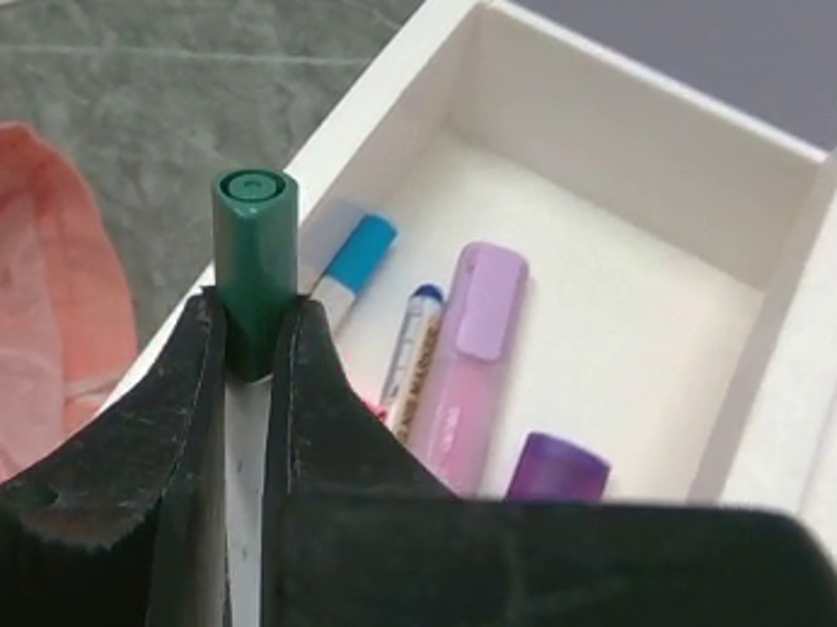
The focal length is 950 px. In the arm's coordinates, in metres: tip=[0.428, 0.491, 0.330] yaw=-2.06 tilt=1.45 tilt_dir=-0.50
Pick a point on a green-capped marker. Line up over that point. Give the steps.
Green-capped marker: at (255, 233)
Where the gripper would land: (258, 321)
Gap right in the image ≈ -0.002 m
Gap up in the image ≈ 0.000 m
Image right, in the arm's axes = (cos(yaw), sin(yaw)) = (cos(-2.06), sin(-2.06)) = (-0.470, -0.883)
Image up, in the arm's axes = (-sin(yaw), cos(yaw)) = (0.883, -0.470)
Move = gap right · image right + gap up · image up = -0.002 · (-0.470, -0.883) + 0.000 · (0.883, -0.470) = (0.001, 0.002) m
Target = tip + move = (0.428, 0.491) + (0.001, 0.002) = (0.429, 0.493) m
Length of the move = √(0.001² + 0.002²) = 0.002 m
Lined up before the move (within 0.02 m)? 0.002 < 0.02, so yes
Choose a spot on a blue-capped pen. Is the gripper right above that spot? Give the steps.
Blue-capped pen: at (351, 252)
Where the gripper would land: (258, 321)
Gap right in the image ≈ 0.038 m
Gap up in the image ≈ 0.092 m
Image right, in the arm's axes = (cos(yaw), sin(yaw)) = (cos(-2.06), sin(-2.06)) = (-0.470, -0.883)
Image up, in the arm's axes = (-sin(yaw), cos(yaw)) = (0.883, -0.470)
Move = gap right · image right + gap up · image up = 0.038 · (-0.470, -0.883) + 0.092 · (0.883, -0.470) = (0.063, -0.077) m
Target = tip + move = (0.428, 0.491) + (0.063, -0.077) = (0.491, 0.414) m
Length of the move = √(0.063² + (-0.077)²) = 0.099 m
Lined up (within 0.02 m)? 0.099 ≥ 0.02, so no
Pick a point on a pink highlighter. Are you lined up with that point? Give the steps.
Pink highlighter: at (472, 330)
Where the gripper would land: (258, 321)
Gap right in the image ≈ 0.075 m
Gap up in the image ≈ 0.063 m
Image right, in the arm's axes = (cos(yaw), sin(yaw)) = (cos(-2.06), sin(-2.06)) = (-0.470, -0.883)
Image up, in the arm's axes = (-sin(yaw), cos(yaw)) = (0.883, -0.470)
Move = gap right · image right + gap up · image up = 0.075 · (-0.470, -0.883) + 0.063 · (0.883, -0.470) = (0.020, -0.096) m
Target = tip + move = (0.428, 0.491) + (0.020, -0.096) = (0.448, 0.395) m
Length of the move = √(0.020² + (-0.096)²) = 0.098 m
Lined up (within 0.02 m)? 0.098 ≥ 0.02, so no
